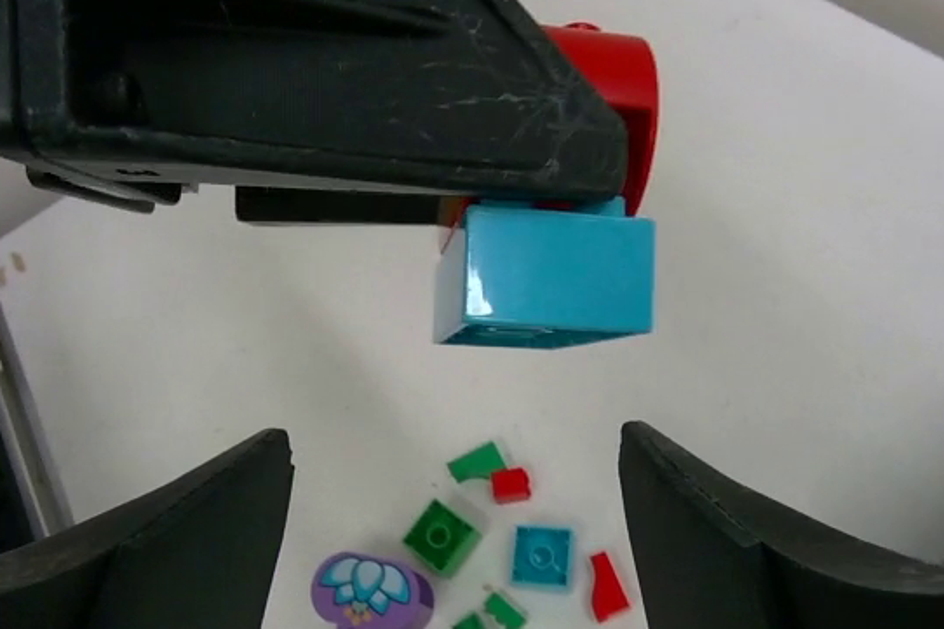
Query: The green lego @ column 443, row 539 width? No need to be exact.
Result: about 3 centimetres
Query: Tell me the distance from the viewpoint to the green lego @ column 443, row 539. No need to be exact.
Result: about 40 centimetres
